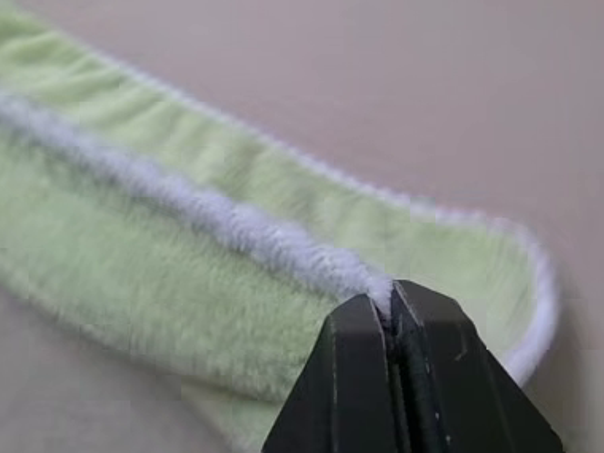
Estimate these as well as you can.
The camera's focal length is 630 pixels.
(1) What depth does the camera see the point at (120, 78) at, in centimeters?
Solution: Roughly 30.0 centimeters from the viewpoint.
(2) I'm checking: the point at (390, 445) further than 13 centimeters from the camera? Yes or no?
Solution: no
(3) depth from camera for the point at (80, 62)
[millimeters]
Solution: About 308 millimeters from the camera.
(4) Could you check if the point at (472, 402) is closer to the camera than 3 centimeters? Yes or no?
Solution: no
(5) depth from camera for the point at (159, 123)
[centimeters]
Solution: Looks like 26.1 centimeters.
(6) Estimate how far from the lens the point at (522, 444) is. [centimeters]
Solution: Looks like 6.2 centimeters.
